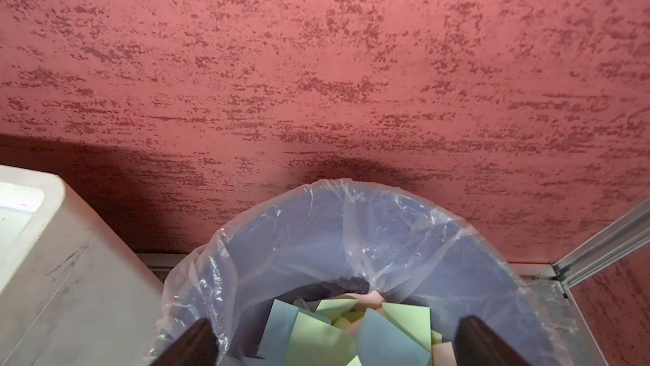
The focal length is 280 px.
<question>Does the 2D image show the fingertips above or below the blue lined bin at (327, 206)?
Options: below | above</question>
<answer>below</answer>
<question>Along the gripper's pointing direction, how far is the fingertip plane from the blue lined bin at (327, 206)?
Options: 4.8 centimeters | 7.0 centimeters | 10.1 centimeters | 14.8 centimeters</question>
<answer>14.8 centimeters</answer>
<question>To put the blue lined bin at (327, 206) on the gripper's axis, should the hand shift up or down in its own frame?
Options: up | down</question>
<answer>down</answer>
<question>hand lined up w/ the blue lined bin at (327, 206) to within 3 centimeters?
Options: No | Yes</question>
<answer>No</answer>
